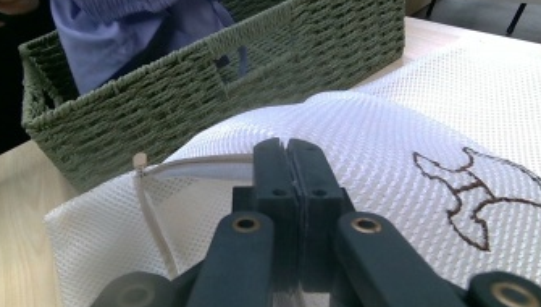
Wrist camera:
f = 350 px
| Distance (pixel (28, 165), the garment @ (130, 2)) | 27.1 cm |
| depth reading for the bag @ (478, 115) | 30.7 cm |
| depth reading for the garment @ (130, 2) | 30.8 cm |
